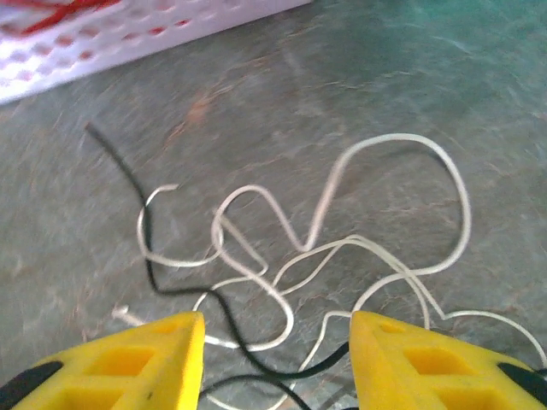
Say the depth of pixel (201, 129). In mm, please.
~194 millimetres
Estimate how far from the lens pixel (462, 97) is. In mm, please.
~164 millimetres
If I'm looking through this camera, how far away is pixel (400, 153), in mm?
~168 millimetres
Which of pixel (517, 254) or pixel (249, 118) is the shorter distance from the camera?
pixel (517, 254)
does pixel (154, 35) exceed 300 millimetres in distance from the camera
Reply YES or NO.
NO
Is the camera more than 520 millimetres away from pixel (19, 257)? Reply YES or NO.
NO
